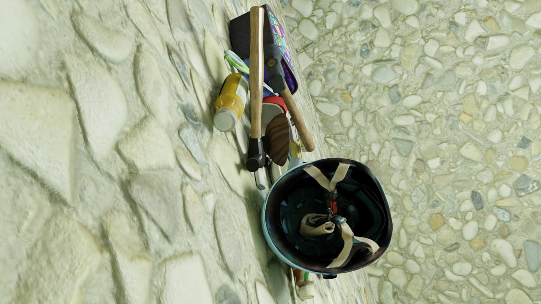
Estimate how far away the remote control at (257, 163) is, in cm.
84.7
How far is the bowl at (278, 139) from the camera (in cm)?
85.9
